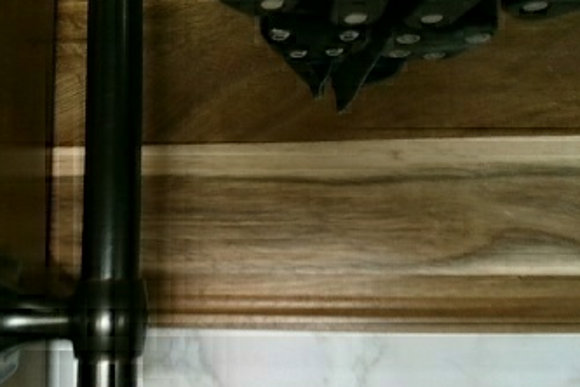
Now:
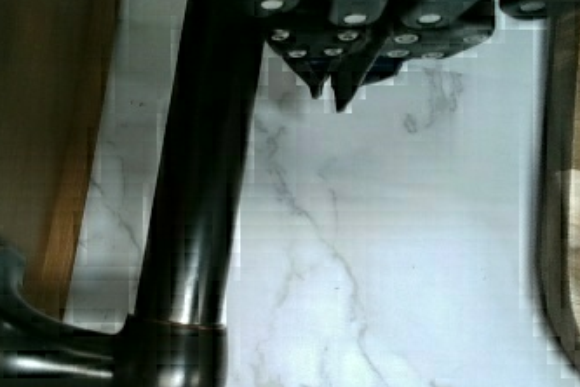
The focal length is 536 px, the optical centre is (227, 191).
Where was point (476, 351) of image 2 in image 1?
out of view
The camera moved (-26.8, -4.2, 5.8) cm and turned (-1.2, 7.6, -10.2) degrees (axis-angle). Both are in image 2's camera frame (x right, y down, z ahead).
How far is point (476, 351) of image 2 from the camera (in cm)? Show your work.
Same point in image 1: out of view, so can't triangulate
Estimated depth ≈ 20.4 cm
